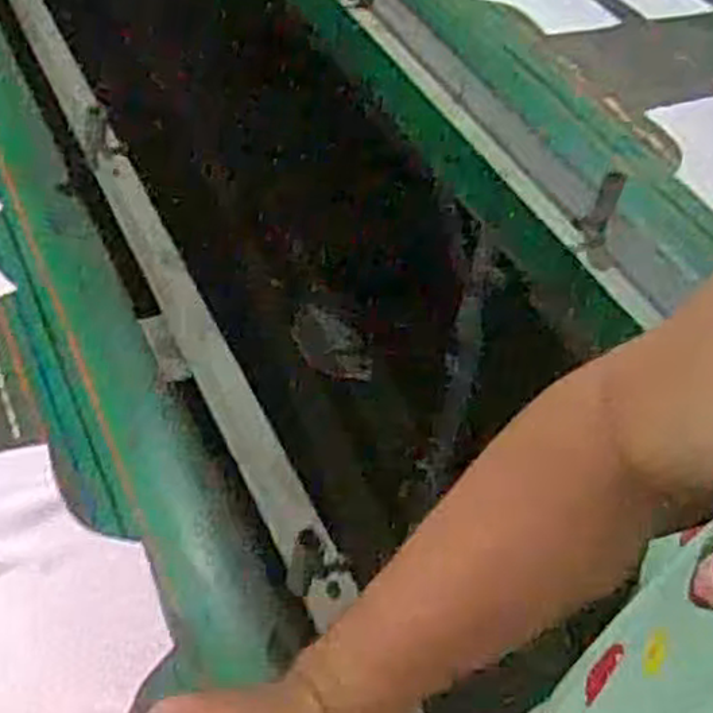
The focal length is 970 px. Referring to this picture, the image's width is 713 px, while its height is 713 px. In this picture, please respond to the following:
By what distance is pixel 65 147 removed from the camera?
37.04 inches

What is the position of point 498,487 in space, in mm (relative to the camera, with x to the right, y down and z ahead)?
(79, 73, 545)

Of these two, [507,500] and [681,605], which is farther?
[507,500]

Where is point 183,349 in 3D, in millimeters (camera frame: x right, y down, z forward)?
(-145, -5, 802)

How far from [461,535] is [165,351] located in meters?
0.357

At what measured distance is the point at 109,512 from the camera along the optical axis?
677 mm

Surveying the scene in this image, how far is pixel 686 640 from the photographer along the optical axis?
1.185 ft

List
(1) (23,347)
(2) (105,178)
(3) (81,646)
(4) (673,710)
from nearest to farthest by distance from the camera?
(4) (673,710) < (3) (81,646) < (1) (23,347) < (2) (105,178)

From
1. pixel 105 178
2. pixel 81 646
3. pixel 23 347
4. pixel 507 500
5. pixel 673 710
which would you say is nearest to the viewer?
pixel 673 710

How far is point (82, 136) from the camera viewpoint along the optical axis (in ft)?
3.095

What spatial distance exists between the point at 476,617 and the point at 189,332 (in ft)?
1.265

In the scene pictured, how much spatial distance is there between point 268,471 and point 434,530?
0.207 metres

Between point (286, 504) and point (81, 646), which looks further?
point (286, 504)

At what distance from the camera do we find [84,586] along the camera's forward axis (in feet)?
2.067

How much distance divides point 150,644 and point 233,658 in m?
0.062

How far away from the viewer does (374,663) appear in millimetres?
510

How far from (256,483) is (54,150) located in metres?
0.435

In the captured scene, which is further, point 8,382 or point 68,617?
point 8,382

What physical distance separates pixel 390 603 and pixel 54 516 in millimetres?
266

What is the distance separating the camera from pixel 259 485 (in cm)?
70.5

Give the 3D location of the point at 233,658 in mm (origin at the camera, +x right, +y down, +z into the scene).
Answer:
(-82, 201, 637)

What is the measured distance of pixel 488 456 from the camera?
21.42 inches

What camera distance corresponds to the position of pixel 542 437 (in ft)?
1.786
